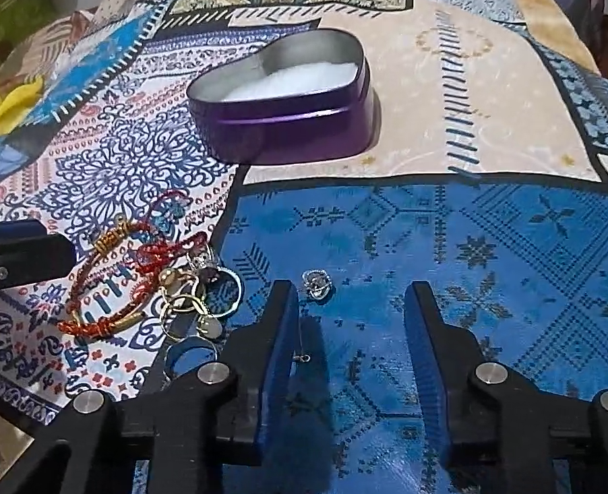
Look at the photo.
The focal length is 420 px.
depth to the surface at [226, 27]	32 centimeters.
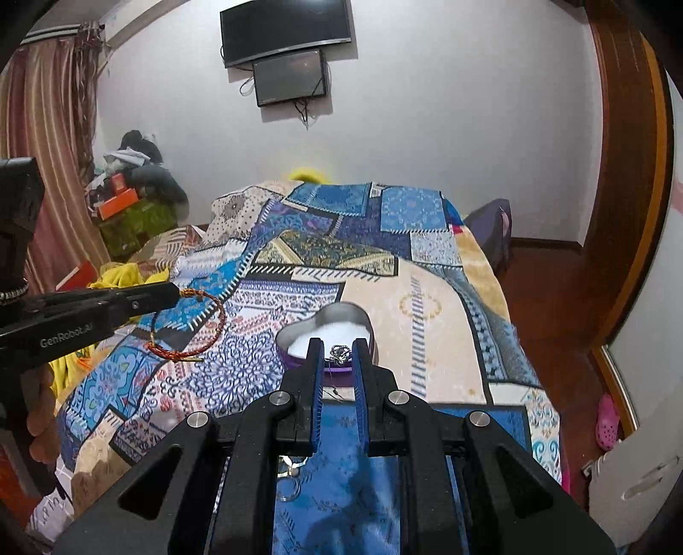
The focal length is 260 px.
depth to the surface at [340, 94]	117 centimeters.
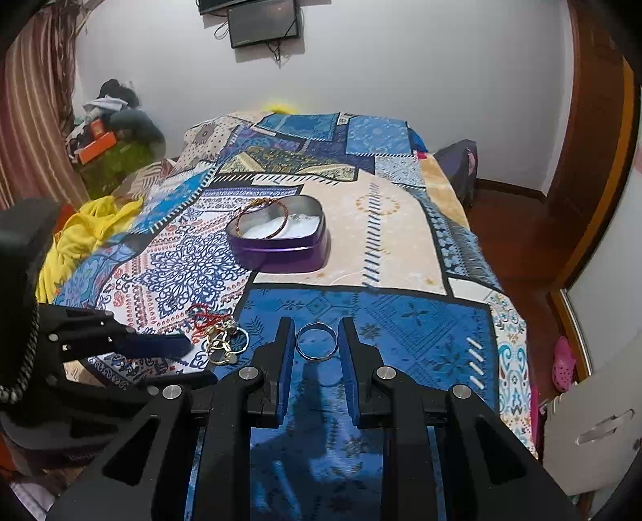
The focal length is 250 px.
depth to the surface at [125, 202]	85 centimeters.
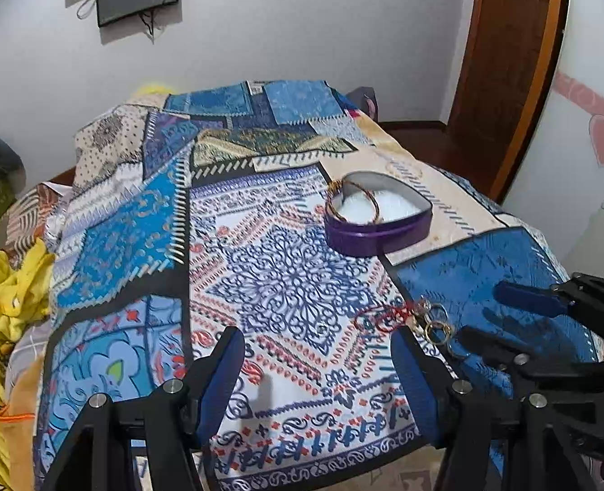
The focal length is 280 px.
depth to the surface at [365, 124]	69 centimeters.
